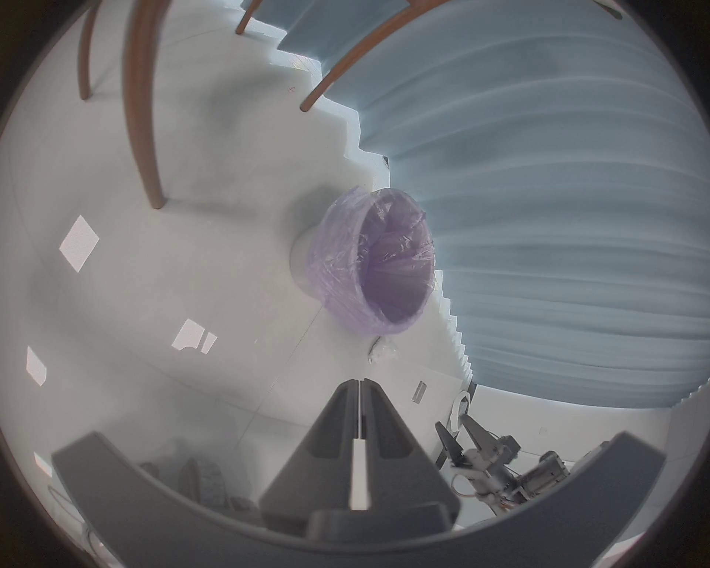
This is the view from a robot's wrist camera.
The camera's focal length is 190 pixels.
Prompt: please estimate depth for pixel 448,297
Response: 92.3 centimeters, roughly.

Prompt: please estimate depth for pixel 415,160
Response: 51.2 centimeters, roughly.

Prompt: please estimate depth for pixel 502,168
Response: 35.0 centimeters, roughly.

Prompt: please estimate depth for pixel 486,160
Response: 36.8 centimeters, roughly.

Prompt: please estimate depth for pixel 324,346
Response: 49.7 centimeters, roughly.

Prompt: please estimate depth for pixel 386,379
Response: 71.1 centimeters, roughly.

